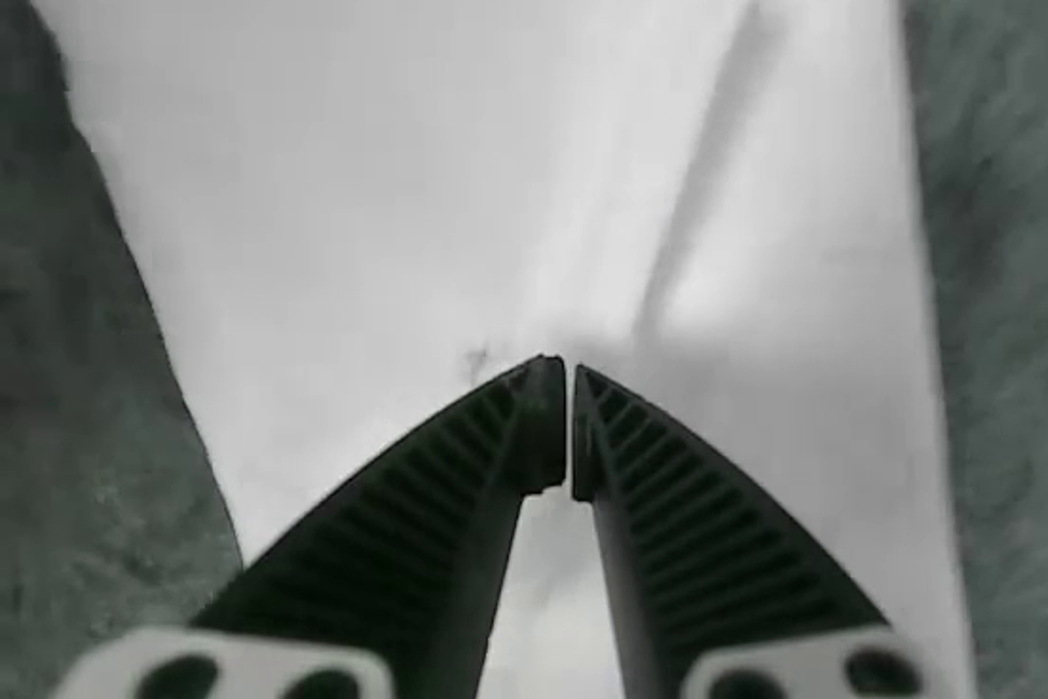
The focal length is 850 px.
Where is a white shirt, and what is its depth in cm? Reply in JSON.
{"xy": [496, 111], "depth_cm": 14.1}
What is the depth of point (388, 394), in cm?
15.3
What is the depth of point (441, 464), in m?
0.104
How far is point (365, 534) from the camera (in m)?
0.091
